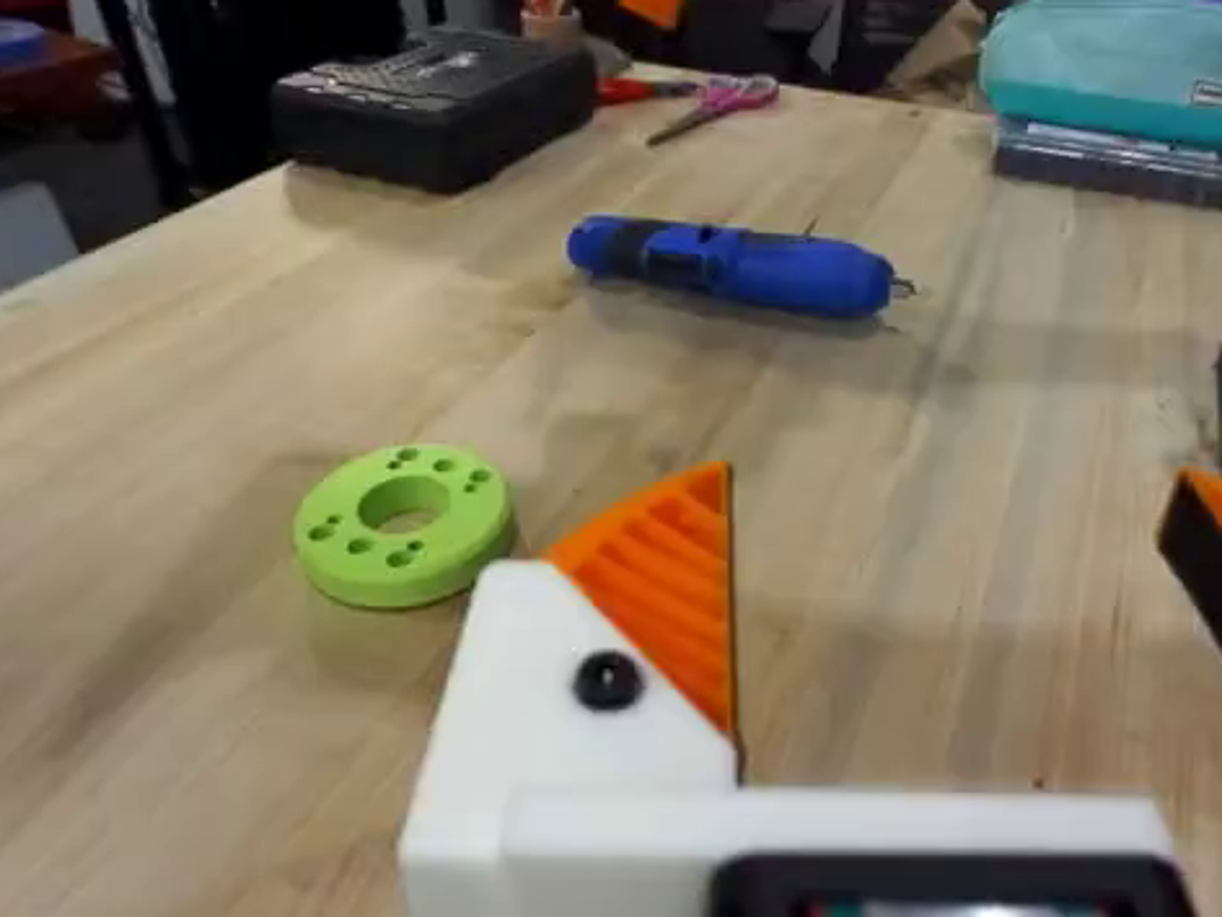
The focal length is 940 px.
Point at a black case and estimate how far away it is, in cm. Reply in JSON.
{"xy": [423, 117], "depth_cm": 68.7}
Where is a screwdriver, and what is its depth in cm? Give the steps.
Pixel: (822, 278)
Edges: (568, 241), (911, 290)
Span in pixels = sqrt((911 - 568)**2 + (290 - 241)**2) = 346 px
Real span ~ 22.3 cm
Depth = focal length * real span / span in pixels = 940 * 22.3 / 346 = 60.6 cm
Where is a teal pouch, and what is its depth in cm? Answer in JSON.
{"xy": [1161, 66], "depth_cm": 72.7}
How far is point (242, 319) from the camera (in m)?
0.560
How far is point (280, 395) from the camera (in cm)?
49.7
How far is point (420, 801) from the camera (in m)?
0.116
